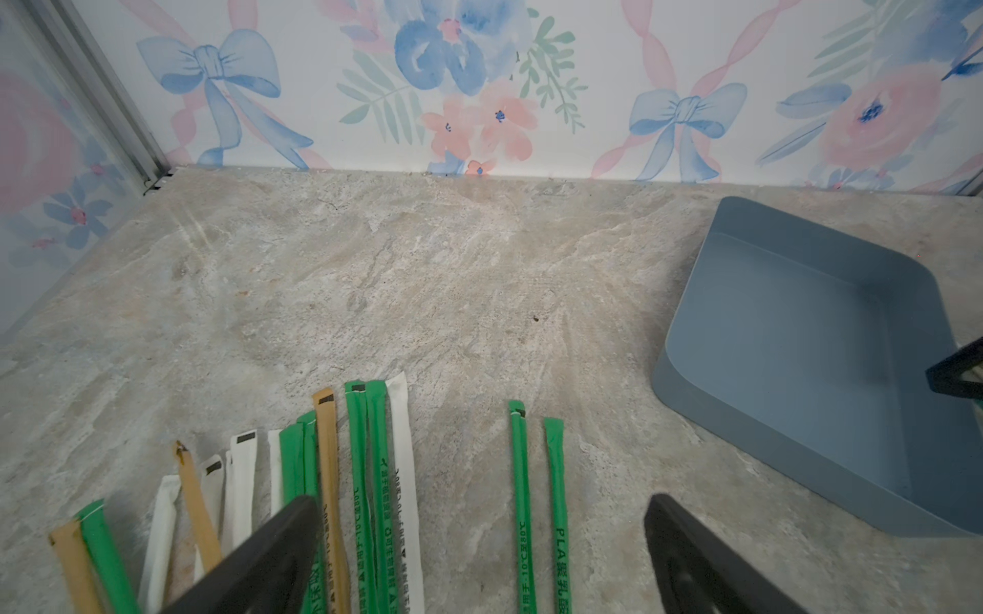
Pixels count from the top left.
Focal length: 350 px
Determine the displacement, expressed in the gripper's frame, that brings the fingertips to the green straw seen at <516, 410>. 2.2 cm to the right, 8.2 cm down, 12.7 cm forward
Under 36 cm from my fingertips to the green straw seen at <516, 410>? yes
